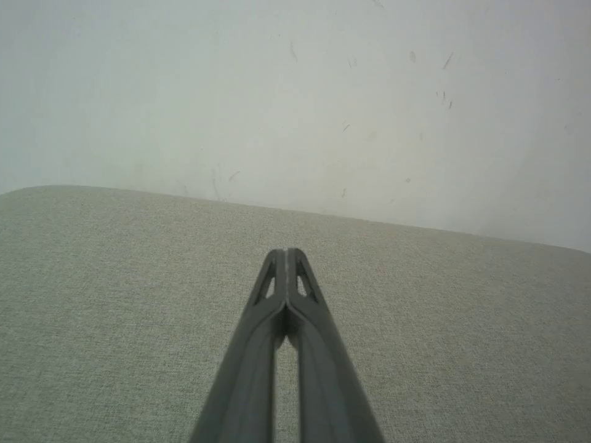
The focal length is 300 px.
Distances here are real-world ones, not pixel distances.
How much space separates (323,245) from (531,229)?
0.572m

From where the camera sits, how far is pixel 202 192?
61.1cm

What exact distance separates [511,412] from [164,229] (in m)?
0.348

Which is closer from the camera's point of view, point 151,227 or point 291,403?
point 291,403

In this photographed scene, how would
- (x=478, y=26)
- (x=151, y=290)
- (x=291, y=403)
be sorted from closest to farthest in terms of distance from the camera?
(x=291, y=403) < (x=151, y=290) < (x=478, y=26)

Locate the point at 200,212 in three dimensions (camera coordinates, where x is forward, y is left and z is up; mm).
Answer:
(386, 121, 12)

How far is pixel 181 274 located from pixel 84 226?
0.140 m

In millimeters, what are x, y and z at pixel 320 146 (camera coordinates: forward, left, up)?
(563, -46, 140)

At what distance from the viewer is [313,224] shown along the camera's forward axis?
390mm

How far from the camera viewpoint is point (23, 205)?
13.92 inches

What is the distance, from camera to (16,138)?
556mm

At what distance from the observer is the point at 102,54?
1.603 ft

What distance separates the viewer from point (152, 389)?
18.9cm

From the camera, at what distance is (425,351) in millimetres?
236

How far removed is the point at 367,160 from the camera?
576 mm

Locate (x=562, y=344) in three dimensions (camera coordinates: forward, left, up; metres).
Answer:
(0.254, -0.230, -0.107)

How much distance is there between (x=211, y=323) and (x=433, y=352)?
0.173m

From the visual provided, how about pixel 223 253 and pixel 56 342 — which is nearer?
pixel 56 342

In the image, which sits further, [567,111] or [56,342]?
[567,111]

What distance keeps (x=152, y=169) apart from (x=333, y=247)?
42.5 cm

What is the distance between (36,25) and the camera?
464 millimetres

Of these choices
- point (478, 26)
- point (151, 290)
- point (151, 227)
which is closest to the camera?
point (151, 290)

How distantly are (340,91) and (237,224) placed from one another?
0.310 m
